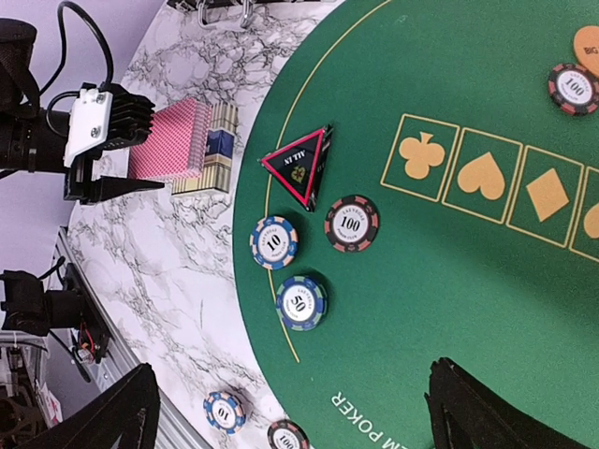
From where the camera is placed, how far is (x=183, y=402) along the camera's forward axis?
29.4cm

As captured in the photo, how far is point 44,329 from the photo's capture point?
357 mm

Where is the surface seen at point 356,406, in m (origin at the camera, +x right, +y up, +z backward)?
(0.046, -0.131, -0.201)

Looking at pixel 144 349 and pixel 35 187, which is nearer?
pixel 144 349

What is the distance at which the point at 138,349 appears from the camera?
34.6 centimetres

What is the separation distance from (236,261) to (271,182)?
0.075m

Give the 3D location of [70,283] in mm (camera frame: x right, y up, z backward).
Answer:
(-384, -107, -463)

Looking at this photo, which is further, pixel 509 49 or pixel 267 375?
pixel 267 375

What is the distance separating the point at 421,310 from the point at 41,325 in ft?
1.577

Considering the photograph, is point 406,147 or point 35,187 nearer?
point 406,147

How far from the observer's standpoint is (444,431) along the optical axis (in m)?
0.078

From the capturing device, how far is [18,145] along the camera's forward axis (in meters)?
0.190

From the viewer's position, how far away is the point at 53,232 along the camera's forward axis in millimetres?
555

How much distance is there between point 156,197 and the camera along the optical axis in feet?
1.184

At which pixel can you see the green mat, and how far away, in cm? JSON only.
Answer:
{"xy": [449, 310], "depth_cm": 18.1}

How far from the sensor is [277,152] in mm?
257

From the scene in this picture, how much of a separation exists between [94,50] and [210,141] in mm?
403
